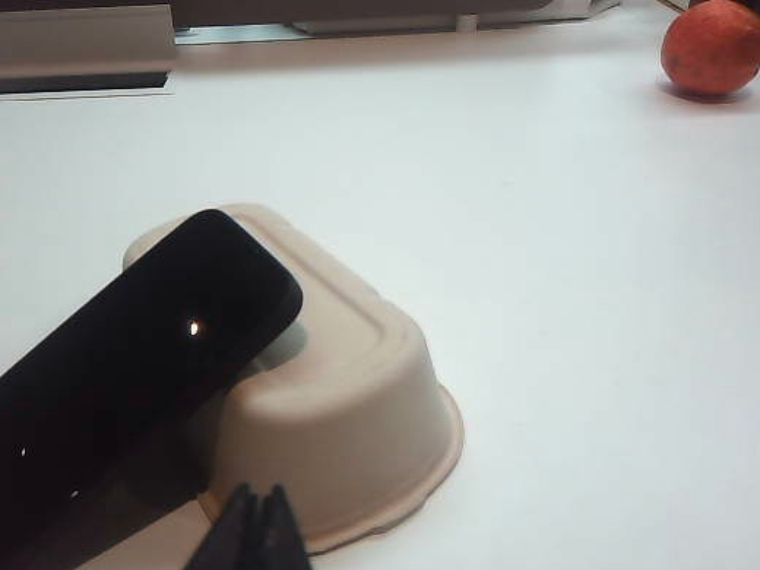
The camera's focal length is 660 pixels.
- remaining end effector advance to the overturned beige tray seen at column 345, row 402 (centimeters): 10.6
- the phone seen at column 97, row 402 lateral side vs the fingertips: left
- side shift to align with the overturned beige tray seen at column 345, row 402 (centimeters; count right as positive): 1.4
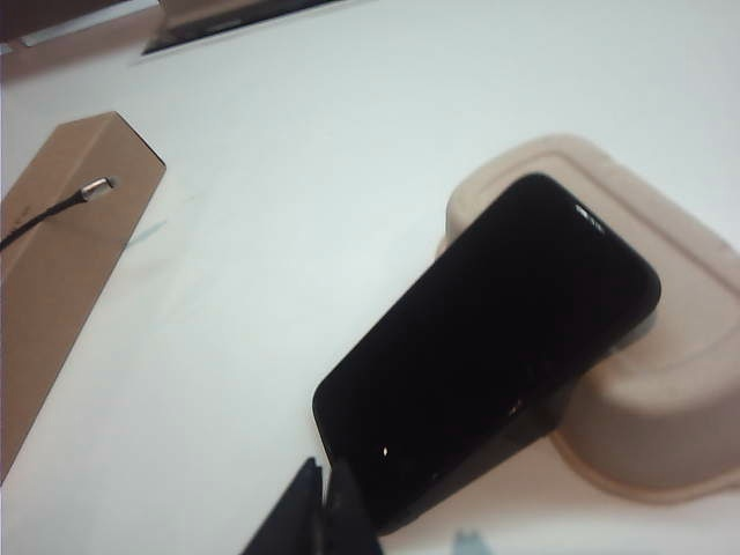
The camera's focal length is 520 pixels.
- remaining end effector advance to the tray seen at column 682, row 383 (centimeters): 7.5
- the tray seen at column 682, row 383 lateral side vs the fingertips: right
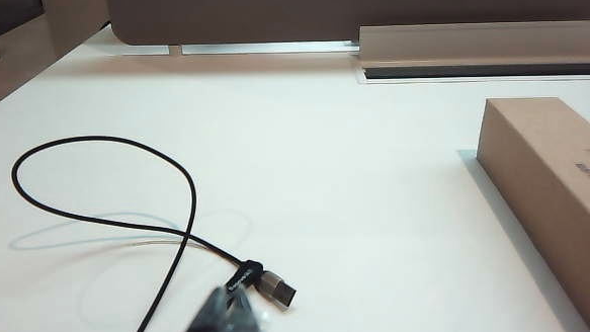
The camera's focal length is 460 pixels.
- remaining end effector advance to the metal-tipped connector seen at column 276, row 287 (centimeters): 14.9
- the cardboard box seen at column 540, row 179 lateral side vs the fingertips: right
